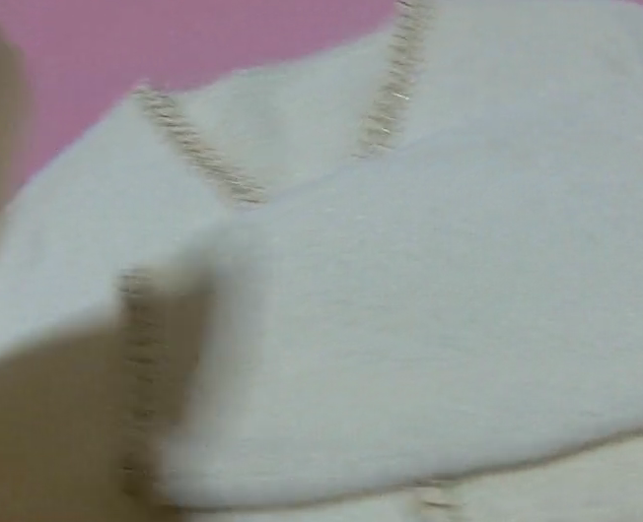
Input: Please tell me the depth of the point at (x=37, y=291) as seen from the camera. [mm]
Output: 320
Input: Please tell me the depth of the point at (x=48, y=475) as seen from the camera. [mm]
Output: 251
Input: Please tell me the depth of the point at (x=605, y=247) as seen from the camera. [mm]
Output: 238
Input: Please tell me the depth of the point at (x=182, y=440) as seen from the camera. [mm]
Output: 243
